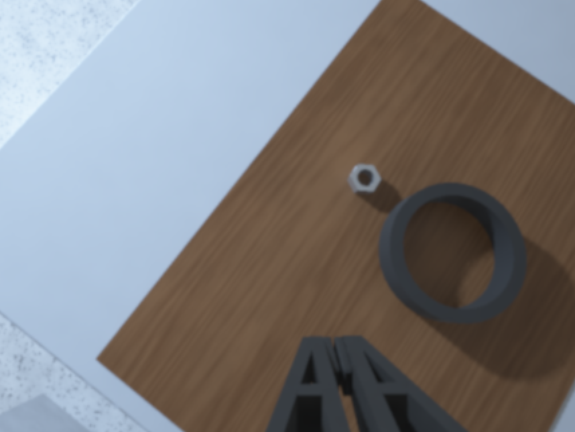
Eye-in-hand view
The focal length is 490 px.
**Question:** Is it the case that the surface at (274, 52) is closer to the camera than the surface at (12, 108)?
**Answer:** yes

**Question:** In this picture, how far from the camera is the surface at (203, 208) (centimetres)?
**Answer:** 34.3 cm

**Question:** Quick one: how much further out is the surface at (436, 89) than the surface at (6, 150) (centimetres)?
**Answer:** 5.2 cm

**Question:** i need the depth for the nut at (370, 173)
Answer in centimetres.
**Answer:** 35.6 cm

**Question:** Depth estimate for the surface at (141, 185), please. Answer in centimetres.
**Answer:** 34.0 cm

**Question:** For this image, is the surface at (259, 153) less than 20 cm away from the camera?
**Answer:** no

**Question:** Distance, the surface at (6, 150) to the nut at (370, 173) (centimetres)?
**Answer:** 26.2 cm

